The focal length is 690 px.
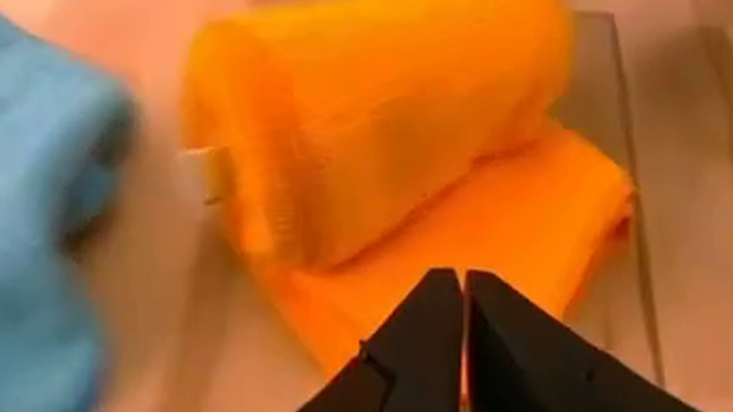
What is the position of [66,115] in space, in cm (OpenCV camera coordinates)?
(-9.2, -2.8, 21.5)

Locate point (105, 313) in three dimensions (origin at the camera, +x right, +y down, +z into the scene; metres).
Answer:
(-0.075, 0.031, 0.202)

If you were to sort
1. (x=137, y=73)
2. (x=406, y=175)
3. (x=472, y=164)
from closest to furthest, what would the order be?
(x=406, y=175), (x=472, y=164), (x=137, y=73)

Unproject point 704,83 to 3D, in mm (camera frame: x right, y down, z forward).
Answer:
(127, -46, 250)

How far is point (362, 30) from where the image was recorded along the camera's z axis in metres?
0.163

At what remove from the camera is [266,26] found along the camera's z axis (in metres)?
0.156

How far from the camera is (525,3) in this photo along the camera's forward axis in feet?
0.628

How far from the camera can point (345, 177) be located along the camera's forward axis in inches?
6.35

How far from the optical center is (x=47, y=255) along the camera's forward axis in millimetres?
185

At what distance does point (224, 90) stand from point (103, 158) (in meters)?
0.080

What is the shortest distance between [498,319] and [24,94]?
20.8 centimetres

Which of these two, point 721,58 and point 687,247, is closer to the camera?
point 687,247

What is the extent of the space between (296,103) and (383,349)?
0.087 m

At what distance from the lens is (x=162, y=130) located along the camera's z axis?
9.44 inches

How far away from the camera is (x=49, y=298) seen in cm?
18.1

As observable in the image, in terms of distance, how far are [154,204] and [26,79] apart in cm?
7.0

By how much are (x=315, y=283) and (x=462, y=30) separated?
0.247ft

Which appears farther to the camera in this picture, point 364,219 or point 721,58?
point 721,58

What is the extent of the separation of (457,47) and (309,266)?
0.220 ft

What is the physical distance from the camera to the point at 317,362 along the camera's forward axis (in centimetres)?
19.1

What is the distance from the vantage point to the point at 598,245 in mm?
197

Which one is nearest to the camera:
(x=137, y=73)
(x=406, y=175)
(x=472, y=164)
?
(x=406, y=175)

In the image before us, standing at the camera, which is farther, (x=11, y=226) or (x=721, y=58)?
(x=721, y=58)
